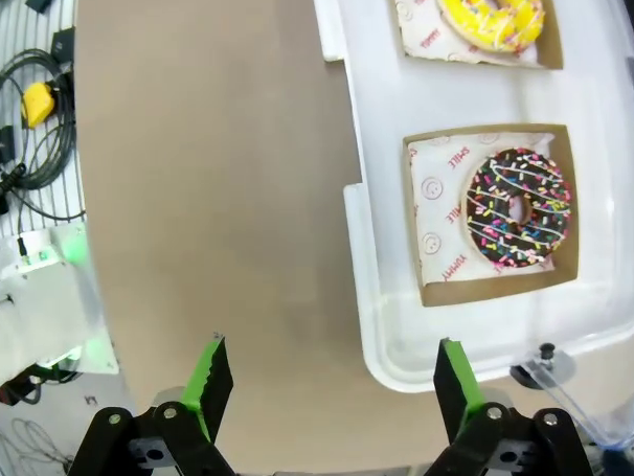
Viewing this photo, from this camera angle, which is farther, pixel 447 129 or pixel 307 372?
pixel 307 372

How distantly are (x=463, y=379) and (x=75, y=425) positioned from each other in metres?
2.027

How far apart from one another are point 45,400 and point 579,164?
217.9cm

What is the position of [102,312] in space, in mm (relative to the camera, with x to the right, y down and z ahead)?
(-326, 112, 505)

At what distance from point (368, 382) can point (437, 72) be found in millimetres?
281

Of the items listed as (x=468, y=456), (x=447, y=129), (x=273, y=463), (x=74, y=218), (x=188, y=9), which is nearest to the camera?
(x=468, y=456)

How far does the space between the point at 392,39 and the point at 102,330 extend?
547 millimetres

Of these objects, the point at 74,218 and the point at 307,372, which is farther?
the point at 74,218

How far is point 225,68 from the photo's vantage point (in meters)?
0.301

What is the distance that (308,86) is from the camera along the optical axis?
29.9 centimetres

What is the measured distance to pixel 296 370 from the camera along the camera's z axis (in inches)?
13.42

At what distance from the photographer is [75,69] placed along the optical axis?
1.016 ft

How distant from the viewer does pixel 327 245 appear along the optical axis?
0.319 meters

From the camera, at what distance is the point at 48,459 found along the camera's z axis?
1530 mm

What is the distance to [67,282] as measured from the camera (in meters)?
0.460

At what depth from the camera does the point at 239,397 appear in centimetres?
35.1

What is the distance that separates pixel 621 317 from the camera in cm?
29.4

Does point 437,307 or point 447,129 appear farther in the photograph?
point 437,307

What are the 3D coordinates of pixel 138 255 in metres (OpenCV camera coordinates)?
(-0.169, 0.017, 0.334)

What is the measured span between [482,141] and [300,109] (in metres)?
0.153

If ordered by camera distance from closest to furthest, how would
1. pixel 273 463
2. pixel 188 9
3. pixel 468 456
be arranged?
1. pixel 468 456
2. pixel 188 9
3. pixel 273 463

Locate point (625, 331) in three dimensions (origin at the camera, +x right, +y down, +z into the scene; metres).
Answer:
(0.311, 0.092, 0.283)

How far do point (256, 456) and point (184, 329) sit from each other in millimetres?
165
